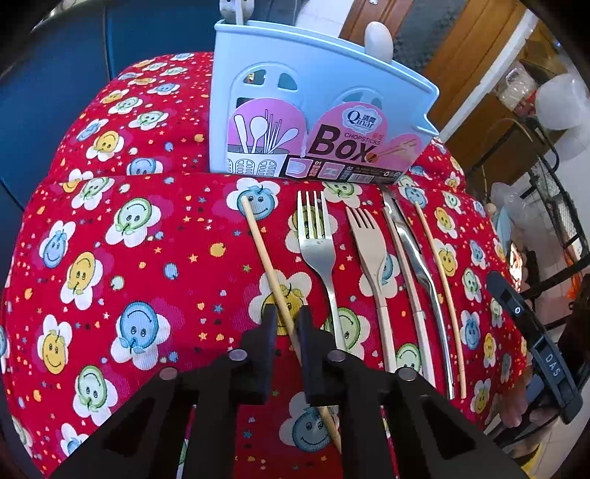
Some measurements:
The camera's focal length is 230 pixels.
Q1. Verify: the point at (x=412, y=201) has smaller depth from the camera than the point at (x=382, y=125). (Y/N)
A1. N

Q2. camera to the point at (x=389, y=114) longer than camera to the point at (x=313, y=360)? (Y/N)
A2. Y

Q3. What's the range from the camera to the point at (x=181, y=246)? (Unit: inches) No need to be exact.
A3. 5 inches from the camera.

